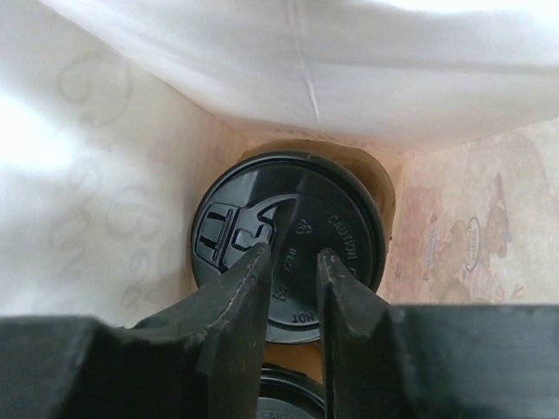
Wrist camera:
camera-nearest of the spot at pixel (283,246) and the spot at pixel (258,258): spot at pixel (258,258)
the spot at pixel (364,236) depth (from camera) (centimetres): 17
closer one (the spot at pixel (299,283), the spot at pixel (400,399)): spot at pixel (400,399)
distance from camera to the spot at pixel (113,95) (centimetres): 13
the spot at pixel (483,109) camera depth (centimetres): 12
straight-line distance the spot at pixel (113,95) to the spot at pixel (283,246) (centimetres): 9
